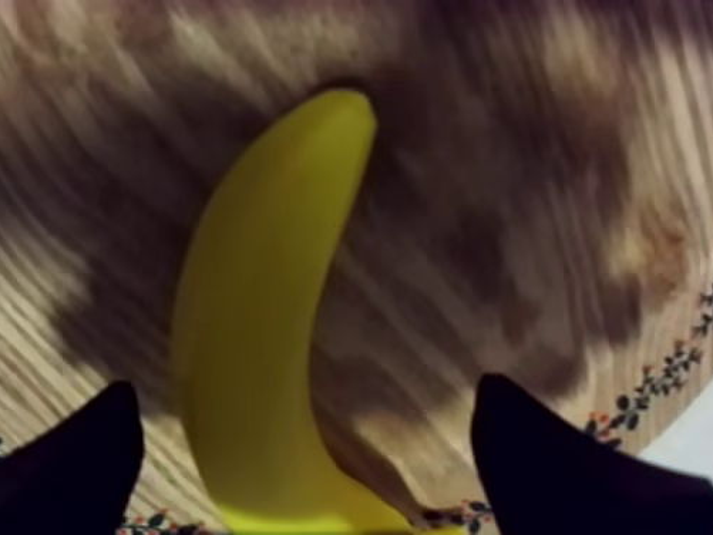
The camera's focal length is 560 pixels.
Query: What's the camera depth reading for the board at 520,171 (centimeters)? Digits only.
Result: 12
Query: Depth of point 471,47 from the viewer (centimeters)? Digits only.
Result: 11
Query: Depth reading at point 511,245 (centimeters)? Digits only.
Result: 13
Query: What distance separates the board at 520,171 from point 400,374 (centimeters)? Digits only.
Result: 6
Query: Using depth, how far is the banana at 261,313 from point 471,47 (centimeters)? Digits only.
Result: 7
